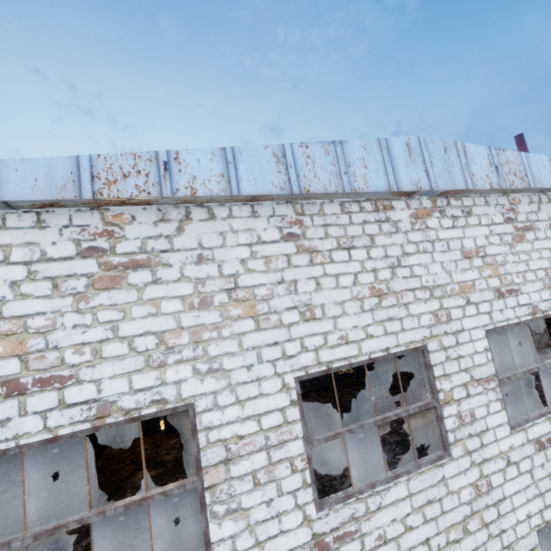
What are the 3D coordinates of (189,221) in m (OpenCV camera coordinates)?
(-1.41, -0.89, 4.54)

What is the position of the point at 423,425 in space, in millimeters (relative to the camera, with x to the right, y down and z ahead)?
(4715, 4797, 8797)

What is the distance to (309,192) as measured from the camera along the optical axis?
4953mm

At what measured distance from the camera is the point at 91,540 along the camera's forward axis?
20.1 ft

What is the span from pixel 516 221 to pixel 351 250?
4916mm

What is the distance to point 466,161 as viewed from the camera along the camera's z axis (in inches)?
248

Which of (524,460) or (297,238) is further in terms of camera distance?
(524,460)

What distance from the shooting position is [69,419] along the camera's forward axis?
11.9 ft

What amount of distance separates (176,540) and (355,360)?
535 cm

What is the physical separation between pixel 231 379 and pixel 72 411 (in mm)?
2114

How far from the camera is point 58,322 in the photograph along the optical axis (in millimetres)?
3791

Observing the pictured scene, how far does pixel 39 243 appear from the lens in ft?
12.7

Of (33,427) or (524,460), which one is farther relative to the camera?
(524,460)

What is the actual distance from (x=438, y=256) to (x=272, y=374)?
4.37 meters

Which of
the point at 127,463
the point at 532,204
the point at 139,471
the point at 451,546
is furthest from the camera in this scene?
the point at 127,463

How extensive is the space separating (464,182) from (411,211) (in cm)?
147

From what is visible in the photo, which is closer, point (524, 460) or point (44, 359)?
point (44, 359)

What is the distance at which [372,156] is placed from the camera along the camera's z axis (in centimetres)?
552

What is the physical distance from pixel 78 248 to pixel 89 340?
1341 millimetres

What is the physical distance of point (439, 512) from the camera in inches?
195

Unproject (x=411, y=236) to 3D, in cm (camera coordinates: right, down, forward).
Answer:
(288, -83, 585)

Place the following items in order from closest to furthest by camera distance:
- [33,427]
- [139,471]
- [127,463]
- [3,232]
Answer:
[33,427], [3,232], [139,471], [127,463]

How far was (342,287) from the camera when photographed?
516cm
